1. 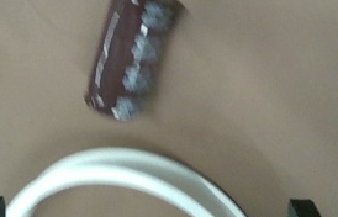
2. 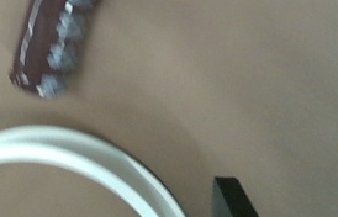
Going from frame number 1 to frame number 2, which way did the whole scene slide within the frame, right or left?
left
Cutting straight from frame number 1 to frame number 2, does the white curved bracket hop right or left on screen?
left
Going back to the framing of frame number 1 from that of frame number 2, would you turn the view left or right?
left
